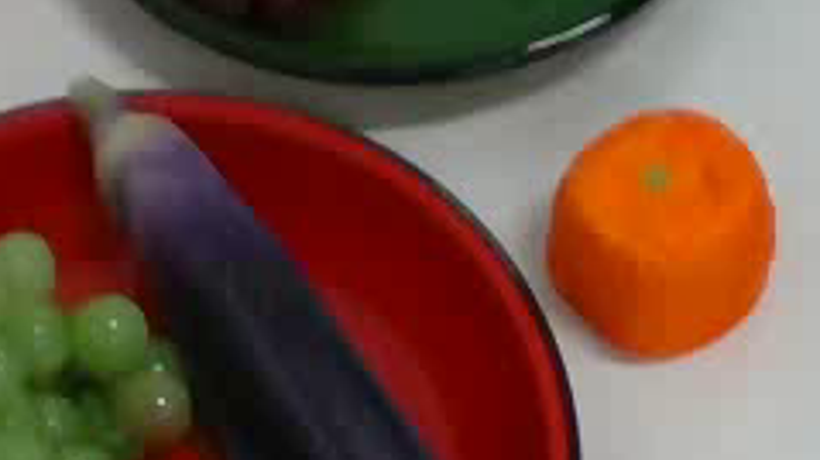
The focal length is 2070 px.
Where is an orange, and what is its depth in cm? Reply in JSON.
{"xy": [660, 217], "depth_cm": 54.9}
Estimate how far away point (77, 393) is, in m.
0.56
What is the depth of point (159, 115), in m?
0.59
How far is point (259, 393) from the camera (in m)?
0.54
